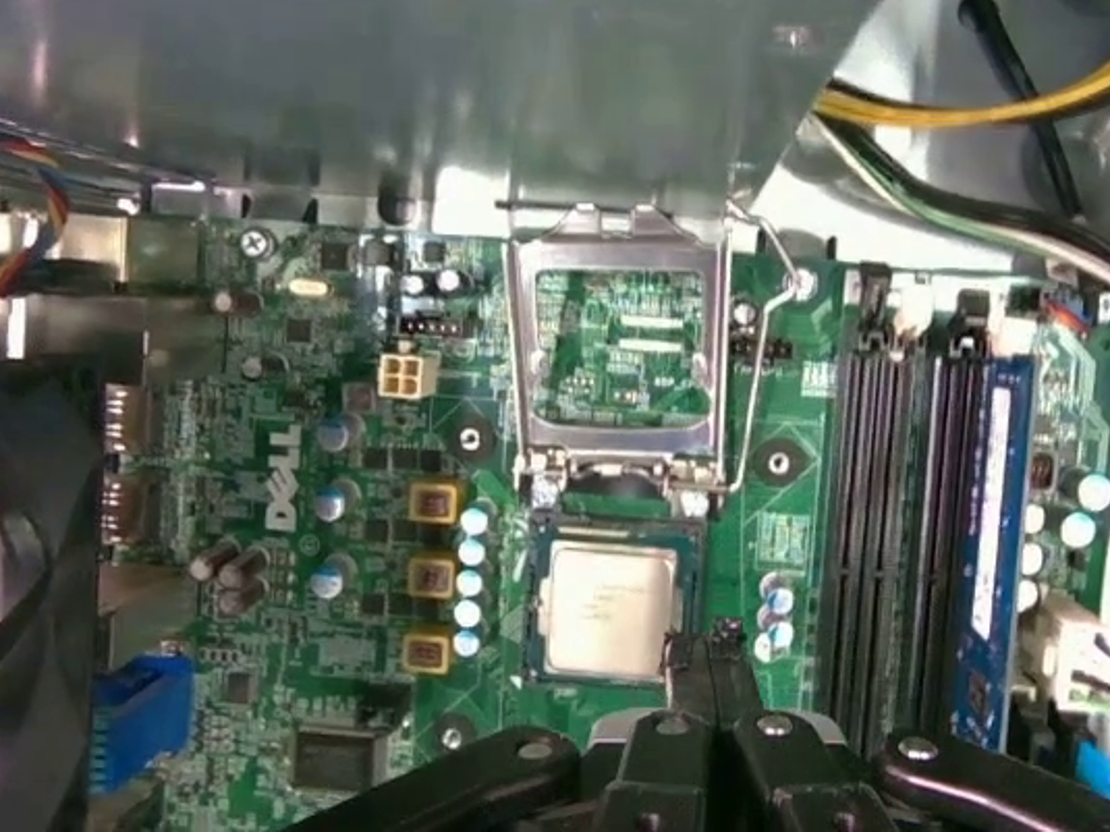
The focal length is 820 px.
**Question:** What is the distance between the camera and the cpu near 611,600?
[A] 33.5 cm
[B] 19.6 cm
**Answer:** B

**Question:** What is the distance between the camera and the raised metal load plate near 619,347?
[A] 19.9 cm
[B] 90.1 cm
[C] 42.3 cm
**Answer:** A

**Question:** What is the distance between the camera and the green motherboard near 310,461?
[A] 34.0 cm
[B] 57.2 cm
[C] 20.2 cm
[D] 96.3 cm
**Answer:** C

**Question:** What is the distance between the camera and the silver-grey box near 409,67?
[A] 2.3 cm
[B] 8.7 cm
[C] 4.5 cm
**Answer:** B

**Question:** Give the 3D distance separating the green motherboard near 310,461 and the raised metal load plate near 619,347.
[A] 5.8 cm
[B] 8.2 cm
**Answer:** B

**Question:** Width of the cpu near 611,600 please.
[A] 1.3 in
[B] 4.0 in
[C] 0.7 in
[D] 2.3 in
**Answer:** A

